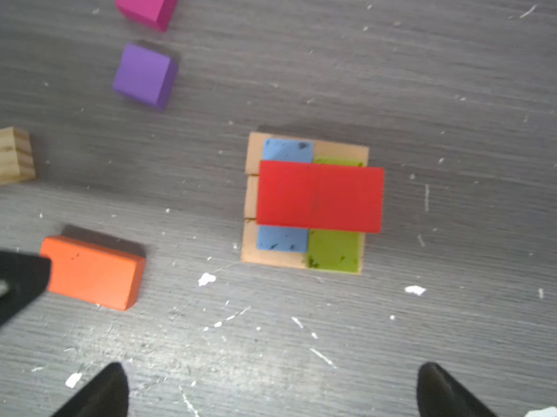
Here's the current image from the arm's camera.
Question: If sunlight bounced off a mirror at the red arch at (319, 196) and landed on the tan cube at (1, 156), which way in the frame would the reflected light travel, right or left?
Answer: left

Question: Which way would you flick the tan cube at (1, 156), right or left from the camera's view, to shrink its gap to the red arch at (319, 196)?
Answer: right

